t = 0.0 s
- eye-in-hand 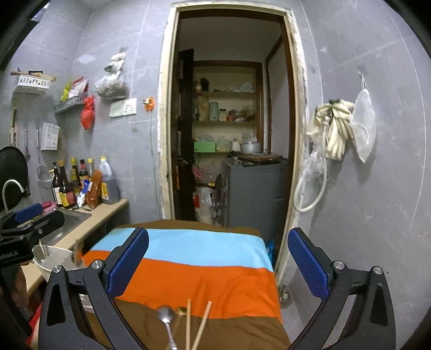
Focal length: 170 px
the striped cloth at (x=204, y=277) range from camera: 0.351 m
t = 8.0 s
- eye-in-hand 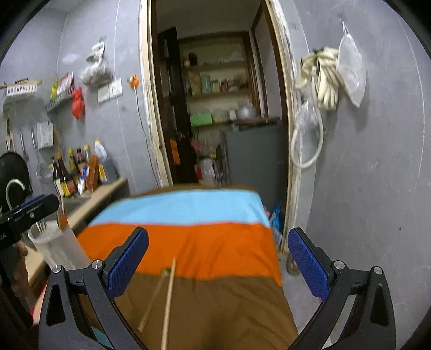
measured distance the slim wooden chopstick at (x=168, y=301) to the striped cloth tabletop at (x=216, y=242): 0.163 m
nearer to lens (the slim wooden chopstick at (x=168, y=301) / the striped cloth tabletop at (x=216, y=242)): The slim wooden chopstick
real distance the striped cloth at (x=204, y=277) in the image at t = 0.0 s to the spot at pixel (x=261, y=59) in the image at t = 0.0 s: 2.262 m
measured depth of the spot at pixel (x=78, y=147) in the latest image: 0.772 m
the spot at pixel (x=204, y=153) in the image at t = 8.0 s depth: 2.013 m
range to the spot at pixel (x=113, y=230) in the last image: 0.385 m
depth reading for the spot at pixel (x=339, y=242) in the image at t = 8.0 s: 0.572 m
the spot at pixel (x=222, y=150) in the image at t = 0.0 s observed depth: 2.003 m
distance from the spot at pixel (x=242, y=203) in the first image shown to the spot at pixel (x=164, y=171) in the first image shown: 0.655 m
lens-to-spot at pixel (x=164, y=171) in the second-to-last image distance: 0.814 m
